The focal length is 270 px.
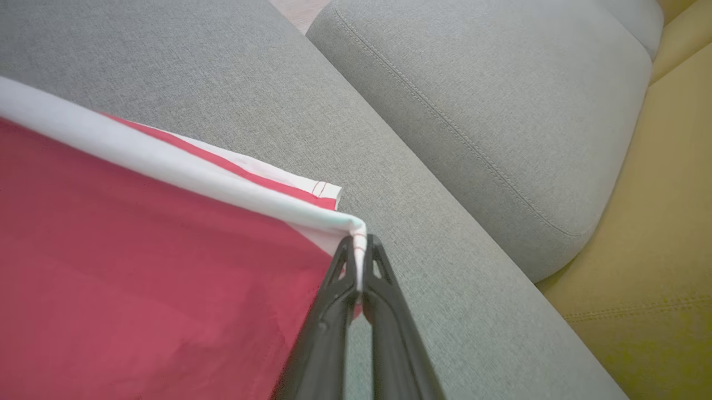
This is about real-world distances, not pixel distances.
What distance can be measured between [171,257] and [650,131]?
868mm

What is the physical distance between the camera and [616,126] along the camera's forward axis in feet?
1.66

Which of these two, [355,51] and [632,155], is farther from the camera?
[632,155]

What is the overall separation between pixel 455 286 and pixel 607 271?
0.952 ft

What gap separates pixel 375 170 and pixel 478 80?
27.1cm

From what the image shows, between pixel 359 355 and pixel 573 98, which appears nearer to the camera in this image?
pixel 359 355

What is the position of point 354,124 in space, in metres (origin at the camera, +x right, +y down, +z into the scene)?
(-0.003, -0.094, 0.263)

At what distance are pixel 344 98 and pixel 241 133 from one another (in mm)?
121

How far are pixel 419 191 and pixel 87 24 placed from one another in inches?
12.23

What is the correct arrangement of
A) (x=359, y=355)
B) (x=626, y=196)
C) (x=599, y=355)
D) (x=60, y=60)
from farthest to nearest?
(x=626, y=196) → (x=599, y=355) → (x=60, y=60) → (x=359, y=355)

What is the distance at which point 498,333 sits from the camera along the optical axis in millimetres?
211

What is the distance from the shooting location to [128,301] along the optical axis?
14.0 centimetres

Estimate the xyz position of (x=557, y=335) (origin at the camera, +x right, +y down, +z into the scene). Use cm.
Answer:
(18.1, 10.2, 24.3)

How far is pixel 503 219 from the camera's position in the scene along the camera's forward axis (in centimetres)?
37.8

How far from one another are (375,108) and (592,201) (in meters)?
0.35

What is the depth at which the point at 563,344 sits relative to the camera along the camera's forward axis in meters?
0.24

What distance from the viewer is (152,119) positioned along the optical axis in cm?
18.8

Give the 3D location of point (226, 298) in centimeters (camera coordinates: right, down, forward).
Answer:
(-7.2, 4.2, 15.1)

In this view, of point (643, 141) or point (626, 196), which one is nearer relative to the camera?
point (626, 196)

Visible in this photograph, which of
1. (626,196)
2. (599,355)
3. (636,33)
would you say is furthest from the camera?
(636,33)

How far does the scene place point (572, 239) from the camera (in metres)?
0.38

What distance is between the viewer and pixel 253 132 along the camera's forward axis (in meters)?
0.21

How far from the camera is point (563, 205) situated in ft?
1.21
